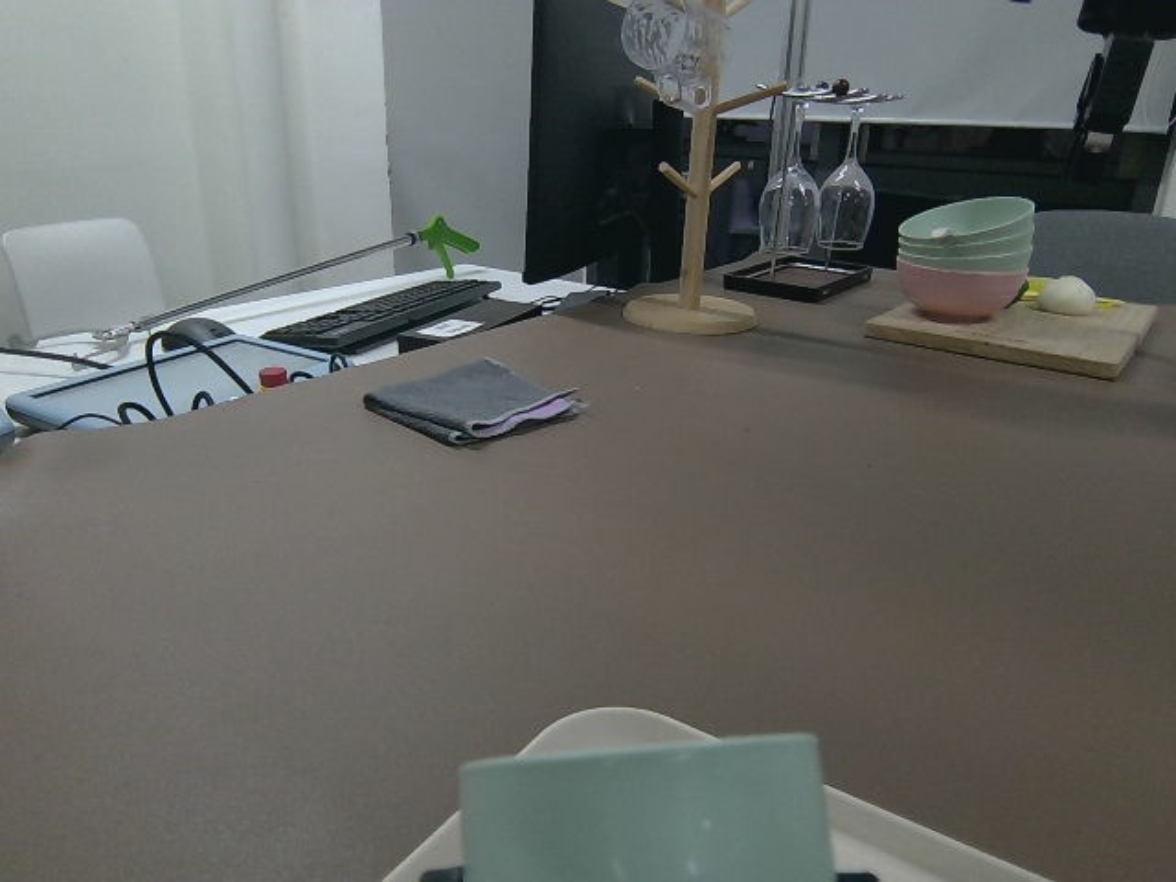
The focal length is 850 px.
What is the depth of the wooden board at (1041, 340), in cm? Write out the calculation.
Real size ≈ 24.4 cm
Edge pixels: (892, 340), (1140, 340)
Apparent size = 1140 - 892 = 248 px
Distance = focal length · real size / apparent size = 850 · 24.4 / 248 = 83.6 cm
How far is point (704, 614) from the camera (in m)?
0.405
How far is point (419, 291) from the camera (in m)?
1.441
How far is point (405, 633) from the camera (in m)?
0.384
